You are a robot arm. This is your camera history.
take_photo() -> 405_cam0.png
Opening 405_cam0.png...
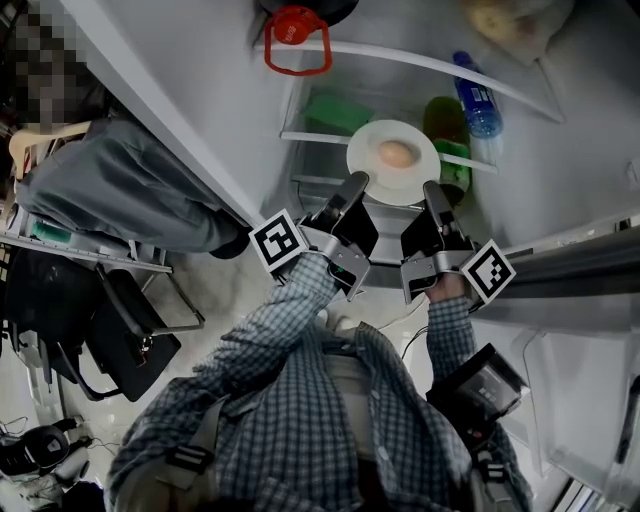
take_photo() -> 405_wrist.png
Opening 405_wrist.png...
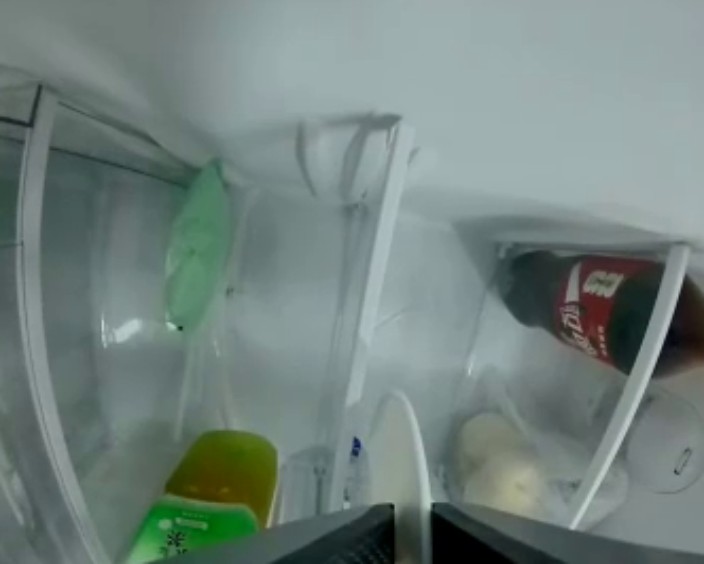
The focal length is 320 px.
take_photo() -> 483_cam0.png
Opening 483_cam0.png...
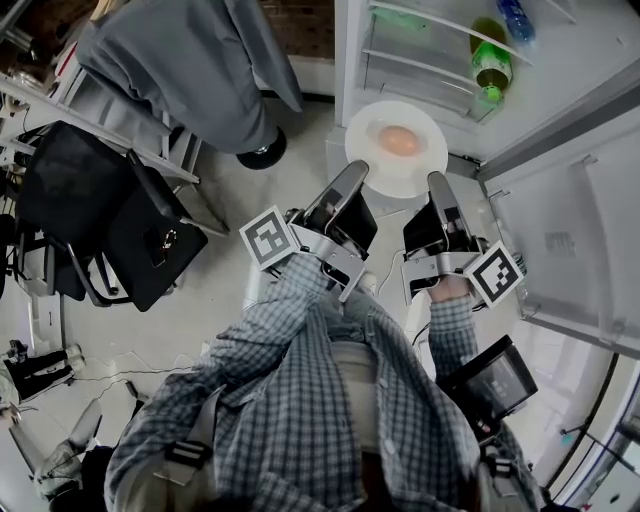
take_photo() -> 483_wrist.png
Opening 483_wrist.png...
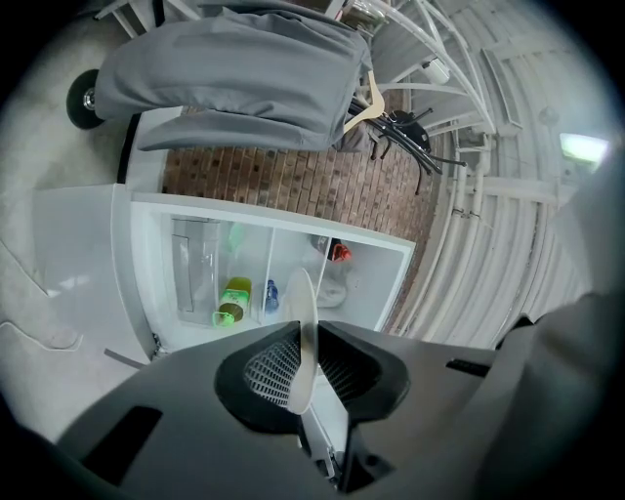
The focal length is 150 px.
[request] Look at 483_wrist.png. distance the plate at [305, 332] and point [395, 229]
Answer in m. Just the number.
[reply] 1.236
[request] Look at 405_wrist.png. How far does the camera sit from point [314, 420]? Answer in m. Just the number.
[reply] 0.441
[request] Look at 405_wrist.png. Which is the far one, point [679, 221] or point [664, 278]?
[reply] point [664, 278]
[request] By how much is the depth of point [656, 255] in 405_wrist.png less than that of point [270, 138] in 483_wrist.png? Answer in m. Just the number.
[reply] 0.165
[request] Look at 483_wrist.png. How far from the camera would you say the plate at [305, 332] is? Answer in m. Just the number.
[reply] 0.106
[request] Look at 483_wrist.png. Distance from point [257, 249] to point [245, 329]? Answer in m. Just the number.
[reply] 0.385
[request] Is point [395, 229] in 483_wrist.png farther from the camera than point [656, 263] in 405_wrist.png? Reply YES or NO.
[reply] YES
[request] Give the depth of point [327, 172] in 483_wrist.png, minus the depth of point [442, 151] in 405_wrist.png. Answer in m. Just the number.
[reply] 0.660
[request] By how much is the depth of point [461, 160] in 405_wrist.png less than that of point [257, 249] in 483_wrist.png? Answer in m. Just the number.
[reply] 0.552
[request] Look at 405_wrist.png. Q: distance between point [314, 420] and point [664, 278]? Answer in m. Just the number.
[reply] 0.446
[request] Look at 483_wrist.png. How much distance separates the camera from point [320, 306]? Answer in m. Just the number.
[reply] 0.704
